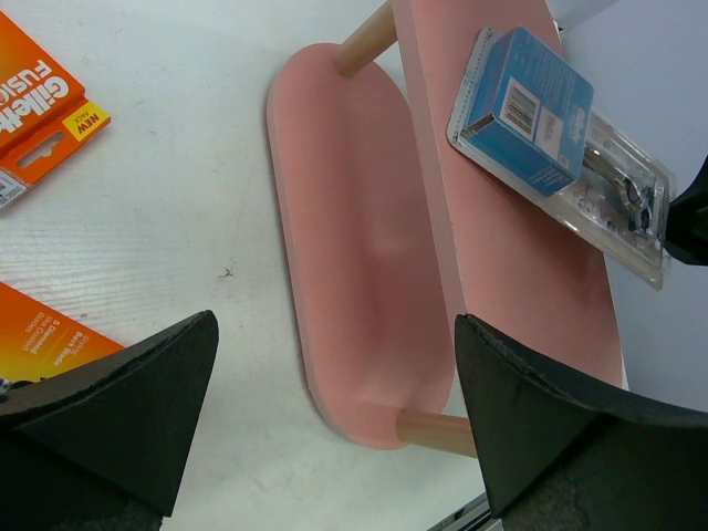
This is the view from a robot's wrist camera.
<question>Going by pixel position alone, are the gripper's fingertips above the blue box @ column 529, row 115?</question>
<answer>No.</answer>
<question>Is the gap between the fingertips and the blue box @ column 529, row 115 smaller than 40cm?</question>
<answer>Yes.</answer>
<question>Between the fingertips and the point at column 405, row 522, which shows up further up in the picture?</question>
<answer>The fingertips.</answer>
